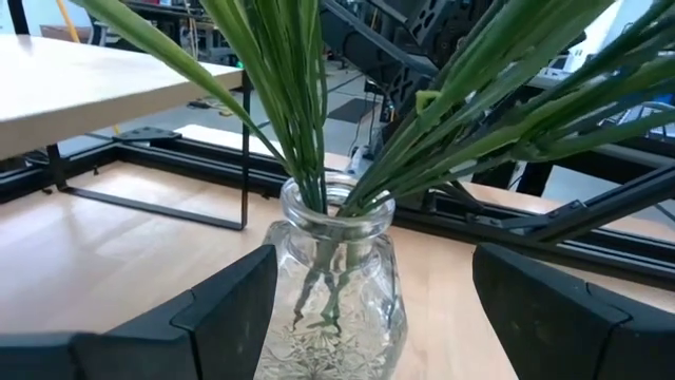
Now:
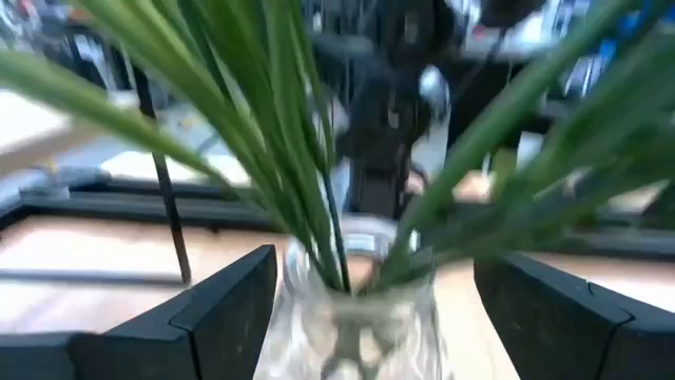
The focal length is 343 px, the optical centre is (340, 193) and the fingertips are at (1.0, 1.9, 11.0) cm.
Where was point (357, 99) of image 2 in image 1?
[405, 101]
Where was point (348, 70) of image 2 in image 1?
[403, 76]
